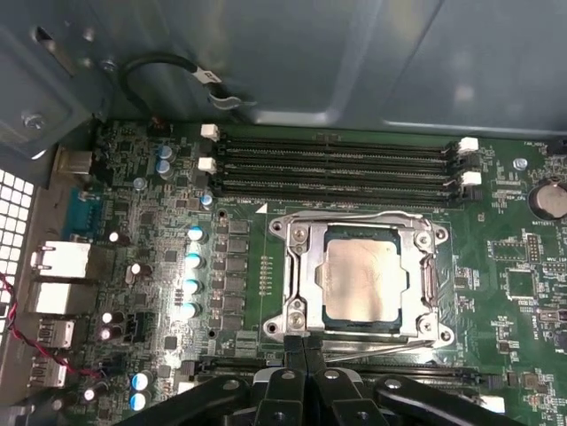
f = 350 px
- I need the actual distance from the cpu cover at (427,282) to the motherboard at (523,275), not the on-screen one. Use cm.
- ~5.9 centimetres.
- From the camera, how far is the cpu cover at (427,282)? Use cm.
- ~18.9 centimetres.
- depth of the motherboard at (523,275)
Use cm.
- ~19.7 centimetres.
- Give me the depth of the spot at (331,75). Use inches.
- ~6.8 inches.
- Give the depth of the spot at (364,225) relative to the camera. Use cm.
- ~19.6 centimetres.
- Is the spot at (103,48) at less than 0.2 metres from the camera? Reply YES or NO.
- YES.
